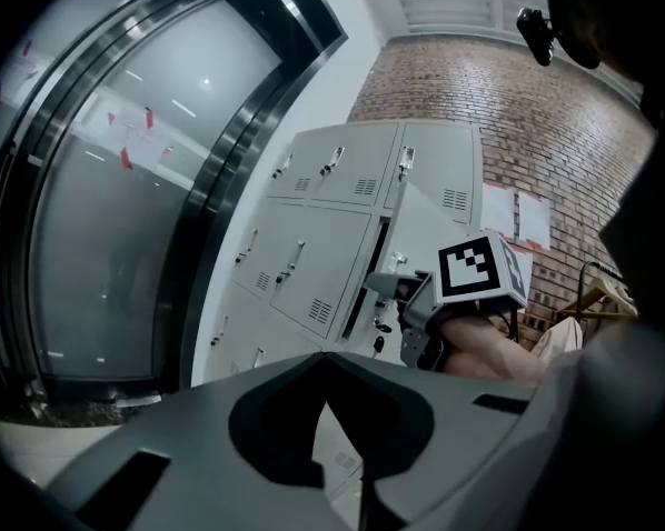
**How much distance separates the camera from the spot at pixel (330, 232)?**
Approximately 56.7 cm

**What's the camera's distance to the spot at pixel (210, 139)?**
Approximately 64.1 cm

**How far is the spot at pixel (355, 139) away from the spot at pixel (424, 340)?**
Approximately 78.1 cm

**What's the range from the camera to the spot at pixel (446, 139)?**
Approximately 45.5 cm

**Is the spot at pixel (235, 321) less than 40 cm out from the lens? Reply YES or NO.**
NO

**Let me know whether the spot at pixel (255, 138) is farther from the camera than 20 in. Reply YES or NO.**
YES

